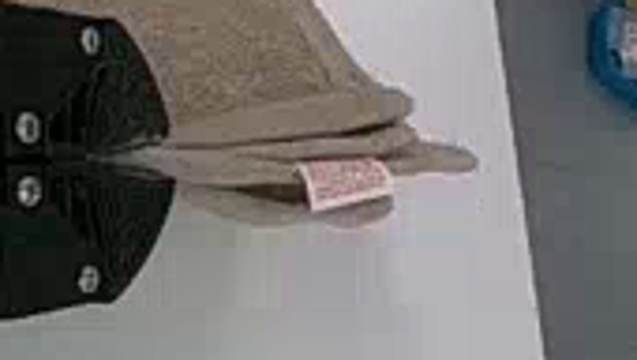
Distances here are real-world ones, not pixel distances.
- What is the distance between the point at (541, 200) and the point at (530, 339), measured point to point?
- 139.6 cm or so.
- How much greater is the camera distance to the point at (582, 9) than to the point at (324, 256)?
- 171.8 cm farther.
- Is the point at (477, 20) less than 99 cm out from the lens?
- Yes
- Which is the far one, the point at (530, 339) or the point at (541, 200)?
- The farther one is the point at (541, 200).
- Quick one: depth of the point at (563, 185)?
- Its depth is about 177.5 cm.
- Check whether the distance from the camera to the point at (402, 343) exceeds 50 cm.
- No
